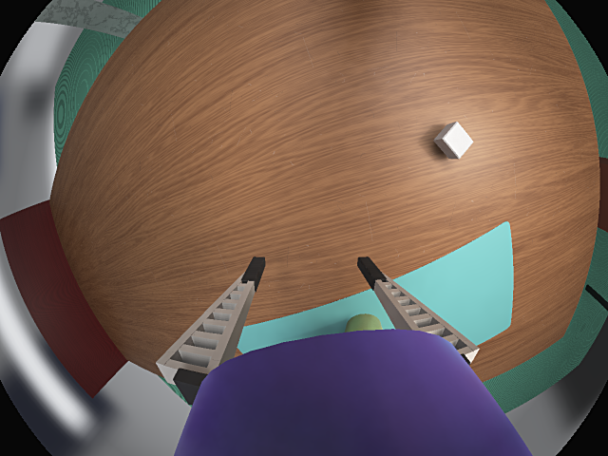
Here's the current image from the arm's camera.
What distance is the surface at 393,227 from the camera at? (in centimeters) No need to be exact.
23 centimeters
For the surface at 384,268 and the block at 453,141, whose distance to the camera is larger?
the surface at 384,268
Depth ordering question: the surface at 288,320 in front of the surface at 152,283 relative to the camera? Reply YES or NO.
YES
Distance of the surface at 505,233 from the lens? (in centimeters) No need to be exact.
19 centimeters
